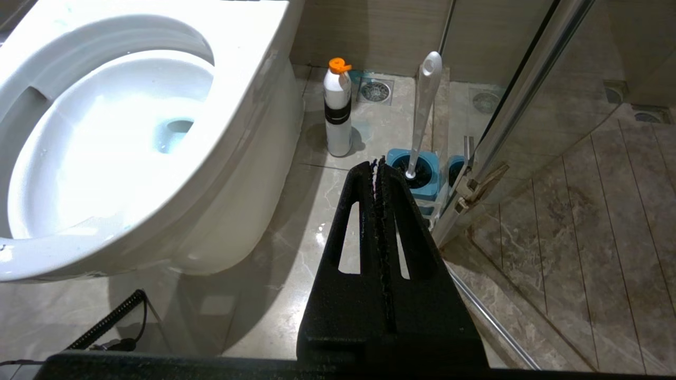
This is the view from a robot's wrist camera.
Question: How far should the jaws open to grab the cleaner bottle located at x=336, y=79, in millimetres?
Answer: Looks like 57 millimetres.

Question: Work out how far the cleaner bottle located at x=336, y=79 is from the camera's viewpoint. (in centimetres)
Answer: It's roughly 68.1 centimetres from the lens.

